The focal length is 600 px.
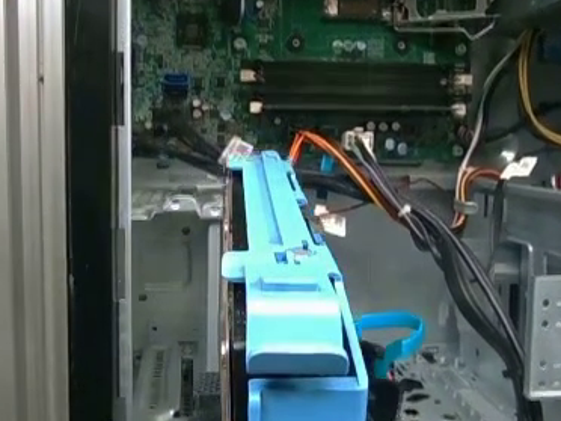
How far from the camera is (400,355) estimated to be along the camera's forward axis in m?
0.262

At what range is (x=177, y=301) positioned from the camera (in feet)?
1.420

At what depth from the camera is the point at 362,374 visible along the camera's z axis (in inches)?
4.24

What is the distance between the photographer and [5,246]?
41.5 centimetres

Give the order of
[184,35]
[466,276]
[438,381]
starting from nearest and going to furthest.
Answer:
[466,276] < [184,35] < [438,381]

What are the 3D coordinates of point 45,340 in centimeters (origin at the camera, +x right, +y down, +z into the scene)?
(-17.0, 9.4, 42.9)

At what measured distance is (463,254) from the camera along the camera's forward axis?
366mm

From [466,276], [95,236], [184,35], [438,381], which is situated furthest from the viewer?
[438,381]

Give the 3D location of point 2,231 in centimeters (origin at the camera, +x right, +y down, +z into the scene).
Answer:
(-19.8, 1.5, 41.4)

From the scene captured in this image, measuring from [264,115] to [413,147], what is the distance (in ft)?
0.359

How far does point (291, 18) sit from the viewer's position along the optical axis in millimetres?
406

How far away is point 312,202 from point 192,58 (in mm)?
129

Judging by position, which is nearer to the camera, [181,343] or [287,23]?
[287,23]

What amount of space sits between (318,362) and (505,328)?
27.0 cm

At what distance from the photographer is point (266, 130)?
0.411 metres

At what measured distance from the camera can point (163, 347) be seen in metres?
0.424

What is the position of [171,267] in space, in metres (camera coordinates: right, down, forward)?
(-0.079, 0.041, 0.429)

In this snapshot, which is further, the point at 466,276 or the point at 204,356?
the point at 204,356

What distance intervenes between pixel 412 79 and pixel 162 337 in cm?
25.4

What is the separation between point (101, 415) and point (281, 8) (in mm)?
280

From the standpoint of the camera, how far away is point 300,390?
0.105 m

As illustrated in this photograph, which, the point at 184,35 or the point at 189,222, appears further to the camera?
the point at 189,222

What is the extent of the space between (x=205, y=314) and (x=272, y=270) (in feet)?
1.064
